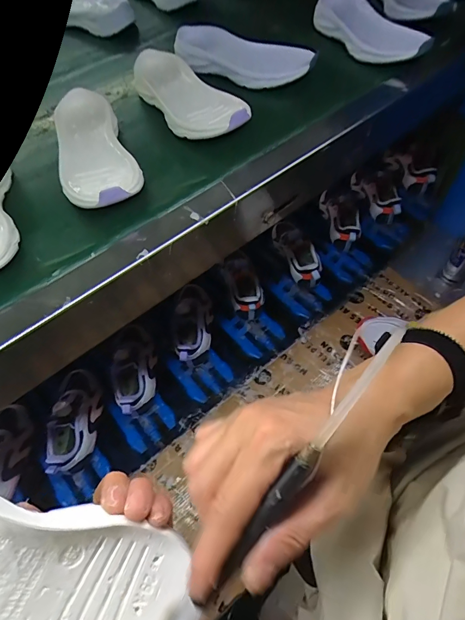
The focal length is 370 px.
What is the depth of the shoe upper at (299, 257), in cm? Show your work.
Edge pixels: (280, 221), (315, 284)
Actual size ≈ 15.4 cm
Apparent size = √((315 − 280)² + (284 − 221)²) = 72 px
Distance from the camera = focal length × actual size / apparent size = 370 × 15.4 / 72 = 79.1 cm
